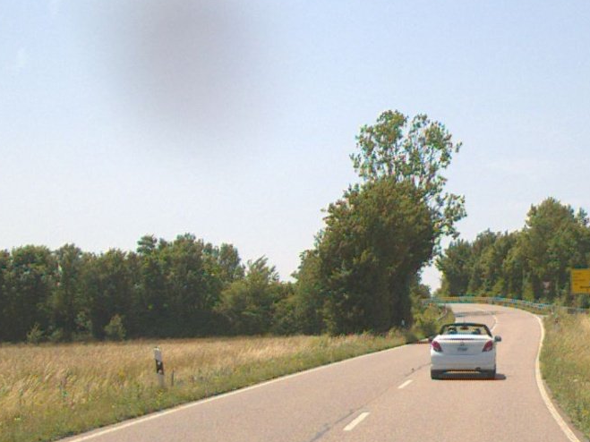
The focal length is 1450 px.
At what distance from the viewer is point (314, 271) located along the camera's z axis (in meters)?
79.0

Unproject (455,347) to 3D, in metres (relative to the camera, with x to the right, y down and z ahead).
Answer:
(4.01, 3.03, 35.98)

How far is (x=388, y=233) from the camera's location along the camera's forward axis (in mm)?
76425

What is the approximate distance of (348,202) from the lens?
78.2 m

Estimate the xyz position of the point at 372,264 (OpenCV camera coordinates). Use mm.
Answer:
(4058, 2154, 75181)

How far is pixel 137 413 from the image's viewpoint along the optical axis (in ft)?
77.6

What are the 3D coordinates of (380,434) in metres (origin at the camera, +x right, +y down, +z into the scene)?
(1.17, 2.83, 19.95)

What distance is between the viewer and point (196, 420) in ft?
75.5

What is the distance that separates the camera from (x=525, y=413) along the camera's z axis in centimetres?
2387

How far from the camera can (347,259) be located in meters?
77.1

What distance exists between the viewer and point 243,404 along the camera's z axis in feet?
86.6

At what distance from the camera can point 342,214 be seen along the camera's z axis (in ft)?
253
